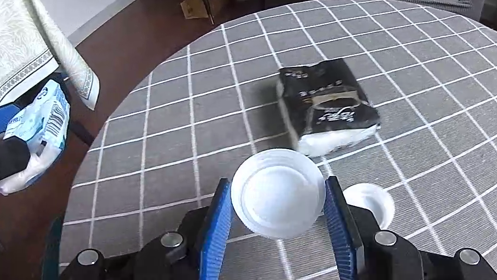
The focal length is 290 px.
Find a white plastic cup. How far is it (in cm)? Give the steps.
Pixel: (278, 199)
Edges: (278, 148), (278, 239)
Size in the image = 239 - 148 = 91 px
Actual size: about 4.1 cm
Depth = focal length * actual size / size in the image = 290 * 4.1 / 91 = 13.1 cm
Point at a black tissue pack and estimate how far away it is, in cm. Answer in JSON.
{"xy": [328, 104], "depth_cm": 17.7}
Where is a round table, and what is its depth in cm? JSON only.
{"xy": [489, 121], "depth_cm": 18.0}
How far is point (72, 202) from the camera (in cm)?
16.7
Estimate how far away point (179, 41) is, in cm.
139.2
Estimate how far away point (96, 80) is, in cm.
60.2
